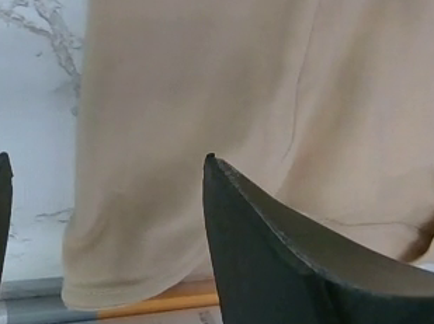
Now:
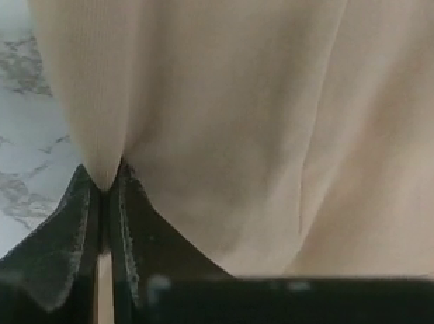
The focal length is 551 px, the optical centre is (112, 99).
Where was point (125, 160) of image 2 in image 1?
moved
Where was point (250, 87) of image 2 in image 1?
[264, 15]
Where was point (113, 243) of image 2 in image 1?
on the gripper
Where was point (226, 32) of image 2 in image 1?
out of view
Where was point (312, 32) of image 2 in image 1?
out of view
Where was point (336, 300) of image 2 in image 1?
on the gripper
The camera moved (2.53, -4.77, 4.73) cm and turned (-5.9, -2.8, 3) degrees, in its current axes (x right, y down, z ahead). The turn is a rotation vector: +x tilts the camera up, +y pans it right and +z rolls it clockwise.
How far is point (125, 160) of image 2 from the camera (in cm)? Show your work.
Match in image 1: it moved, so can't triangulate
Estimated depth ≈ 14.1 cm
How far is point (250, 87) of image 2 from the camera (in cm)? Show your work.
Match in image 1: (264, 15)
Lens distortion: small
Corrected for the turn = (264, 15) rotated by (5.9, 2.8, -3) degrees = (291, -55)
Parallax in y = -55 − 87 = -142 px
Pixels from centre = -55 − 99 = -154 px
Depth = (focal length × move down − pixels from centre × move ahead) ÷ parallax = (551 × (-4.77) − (-154) × 4.73) ÷ (-142) = (-2628.27 − (-728.42)) ÷ (-142) = -1899.85 ÷ (-142) = 13.4 cm
